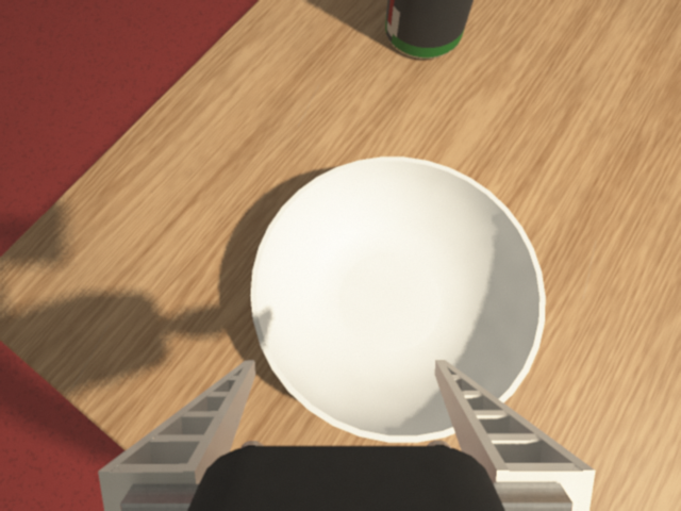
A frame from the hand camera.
The estimated distance from the bowl at (395, 295) to the spot at pixel (570, 258) is 5 in.
Between the spot at pixel (570, 258) and the spot at pixel (79, 481), the lens is nearest to the spot at pixel (570, 258).
Out of the bowl at (395, 295) and the spot at pixel (25, 229), the one further from the camera is the spot at pixel (25, 229).
The distance from the camera to the spot at pixel (194, 157) is 13 in.
Measured from the camera, the spot at pixel (156, 54) is 60 in away.
